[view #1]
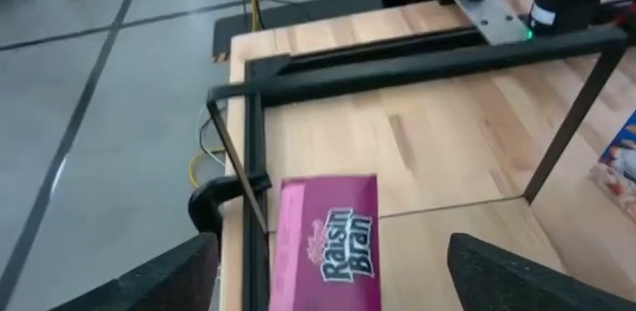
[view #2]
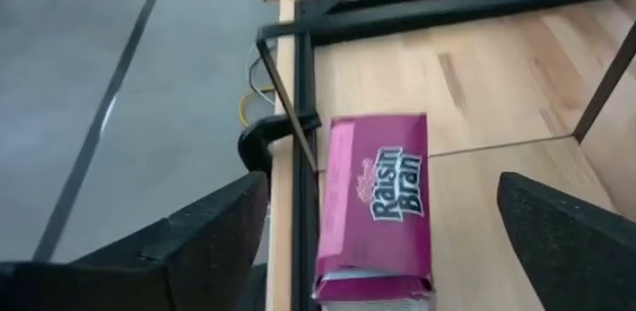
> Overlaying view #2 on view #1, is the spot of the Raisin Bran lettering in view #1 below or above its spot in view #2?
Below.
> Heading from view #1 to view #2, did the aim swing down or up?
Down.
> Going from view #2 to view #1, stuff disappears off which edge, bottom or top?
Bottom.
